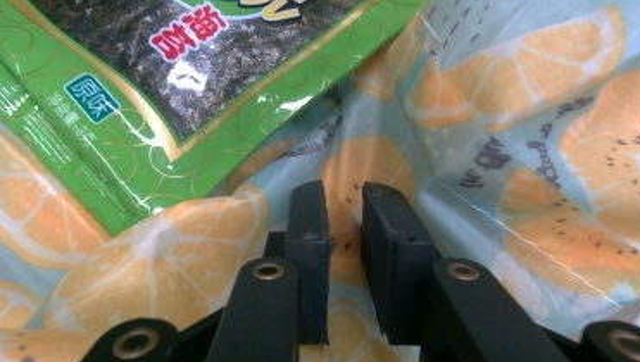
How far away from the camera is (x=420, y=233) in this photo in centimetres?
7.3

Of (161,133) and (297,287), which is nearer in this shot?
(297,287)

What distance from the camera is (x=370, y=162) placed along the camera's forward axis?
0.093 metres

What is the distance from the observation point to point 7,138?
92 mm

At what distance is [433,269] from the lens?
69mm

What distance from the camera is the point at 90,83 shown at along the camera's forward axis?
9.2 centimetres

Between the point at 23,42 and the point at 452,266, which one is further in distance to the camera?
the point at 23,42

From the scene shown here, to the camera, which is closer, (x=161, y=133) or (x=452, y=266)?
(x=452, y=266)

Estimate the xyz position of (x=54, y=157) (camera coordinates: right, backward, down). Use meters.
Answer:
(-0.067, -0.093, -0.006)

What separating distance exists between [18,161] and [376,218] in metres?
0.090

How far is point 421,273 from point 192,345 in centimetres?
4.3

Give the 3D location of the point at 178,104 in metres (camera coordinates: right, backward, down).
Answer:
(-0.036, -0.095, -0.019)

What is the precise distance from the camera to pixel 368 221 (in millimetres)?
85

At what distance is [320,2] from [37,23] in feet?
0.245

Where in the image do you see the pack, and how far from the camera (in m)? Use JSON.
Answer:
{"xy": [187, 61], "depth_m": 0.099}

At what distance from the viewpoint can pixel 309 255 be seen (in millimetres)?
71

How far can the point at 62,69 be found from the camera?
0.091 m

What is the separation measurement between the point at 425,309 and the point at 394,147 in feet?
0.122
